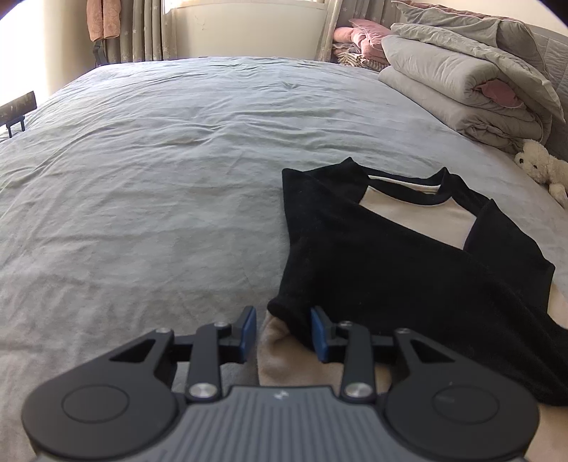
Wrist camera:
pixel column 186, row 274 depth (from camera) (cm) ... 18
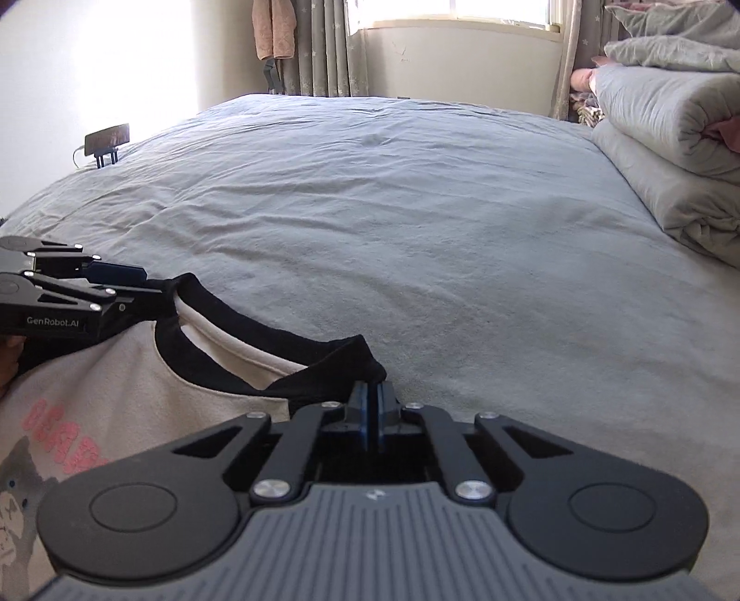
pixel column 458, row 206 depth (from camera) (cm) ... 33
